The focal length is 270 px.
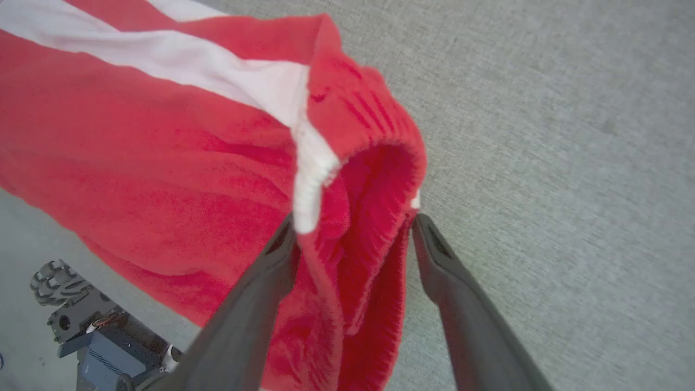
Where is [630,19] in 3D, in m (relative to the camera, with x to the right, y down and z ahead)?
(0.122, -0.076, 0.108)

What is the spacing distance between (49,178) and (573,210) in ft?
0.91

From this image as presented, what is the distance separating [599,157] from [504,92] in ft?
0.16

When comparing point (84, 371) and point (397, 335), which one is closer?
point (397, 335)

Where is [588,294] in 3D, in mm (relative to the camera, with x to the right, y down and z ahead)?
(103, 43, 111)

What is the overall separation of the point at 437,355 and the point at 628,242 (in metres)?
0.10

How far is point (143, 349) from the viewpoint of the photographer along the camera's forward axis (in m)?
0.40

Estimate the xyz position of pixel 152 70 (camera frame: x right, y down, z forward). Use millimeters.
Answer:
(-103, -65, 138)

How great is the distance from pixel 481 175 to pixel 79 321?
0.59 meters

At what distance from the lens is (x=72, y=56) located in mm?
146

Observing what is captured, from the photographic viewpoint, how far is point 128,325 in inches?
16.55

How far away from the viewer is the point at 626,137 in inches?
4.26

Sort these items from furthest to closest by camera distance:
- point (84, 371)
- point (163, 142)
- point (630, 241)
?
point (84, 371)
point (163, 142)
point (630, 241)

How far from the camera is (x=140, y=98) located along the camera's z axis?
0.461 feet

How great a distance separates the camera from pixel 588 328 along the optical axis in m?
0.11

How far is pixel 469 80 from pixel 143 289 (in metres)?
0.20

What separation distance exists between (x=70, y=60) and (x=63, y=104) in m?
0.03

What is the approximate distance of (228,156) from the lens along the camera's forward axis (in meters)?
0.13

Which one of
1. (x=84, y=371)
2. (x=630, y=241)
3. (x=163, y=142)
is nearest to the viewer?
(x=630, y=241)

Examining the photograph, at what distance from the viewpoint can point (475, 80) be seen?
0.12m

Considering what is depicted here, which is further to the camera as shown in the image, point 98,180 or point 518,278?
point 98,180

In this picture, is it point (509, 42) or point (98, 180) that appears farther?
point (98, 180)

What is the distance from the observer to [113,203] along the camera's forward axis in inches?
5.76
